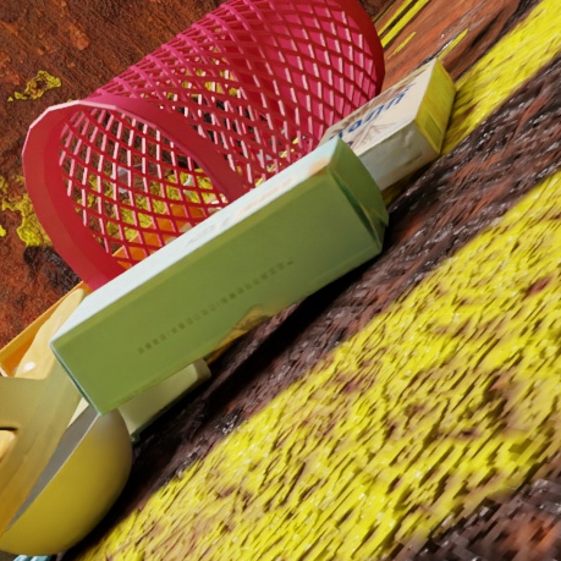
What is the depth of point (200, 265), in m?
0.55
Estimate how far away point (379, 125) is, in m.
0.64
